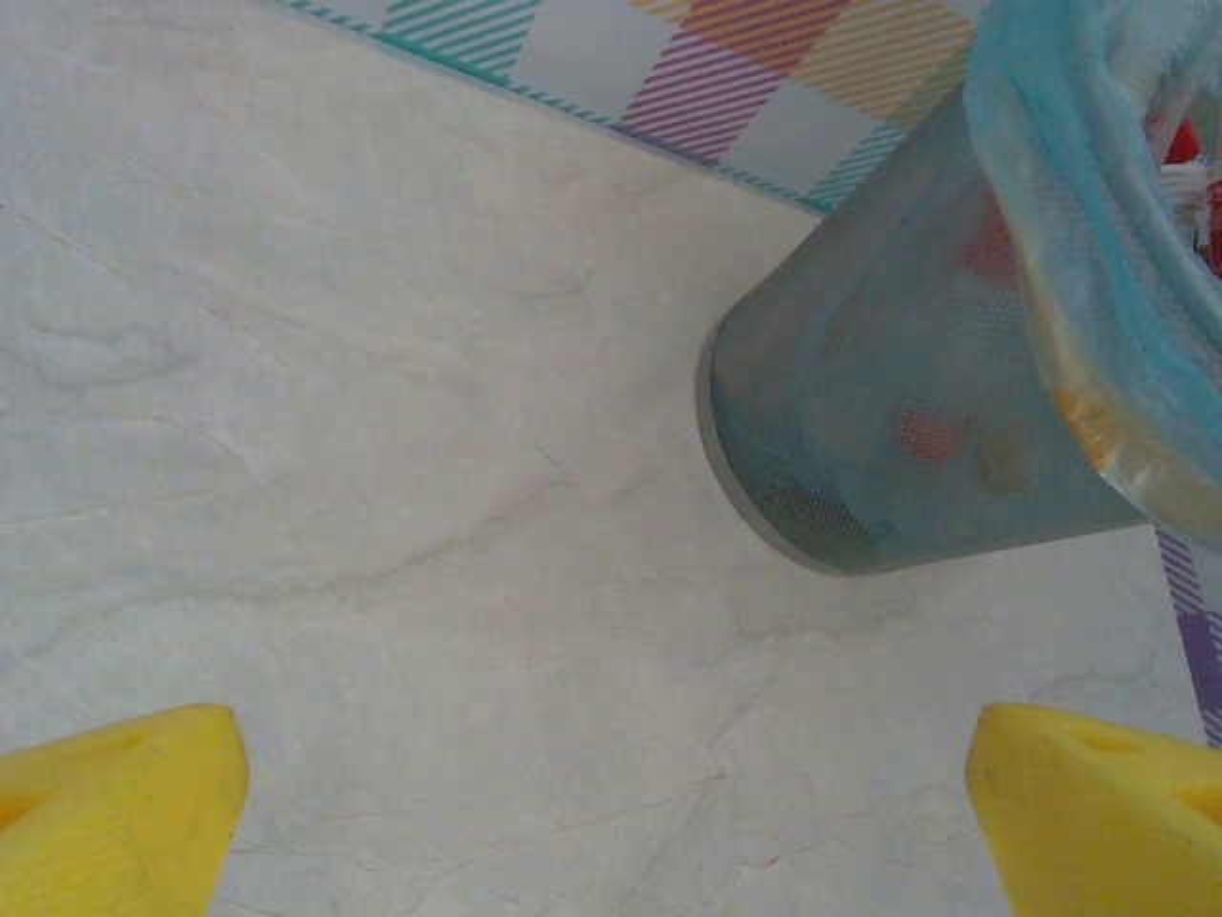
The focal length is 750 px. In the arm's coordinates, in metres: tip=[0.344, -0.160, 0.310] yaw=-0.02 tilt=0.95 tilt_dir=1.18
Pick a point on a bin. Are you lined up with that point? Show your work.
Bin: at (900, 384)
Spot straight below the gripper: (307, 773)
Error right in the picture ≈ 0.217 m
Error up in the picture ≈ 0.165 m
Picture right, in the arm's axes = (cos(yaw), sin(yaw)) = (cos(-0.02), sin(-0.02)) = (1.000, -0.020)
Picture up, in the arm's axes = (-sin(yaw), cos(yaw)) = (0.020, 1.000)
Move = error right · picture right + error up · picture up = 0.217 · (1.000, -0.020) + 0.165 · (0.020, 1.000) = (0.220, 0.161) m
New position = tip + move = (0.344, -0.160) + (0.220, 0.161) = (0.564, 0.001) m
Length of the move = √(0.220² + 0.161²) = 0.273 m
Lined up (within 0.02 m)? 0.273 ≥ 0.02, so no
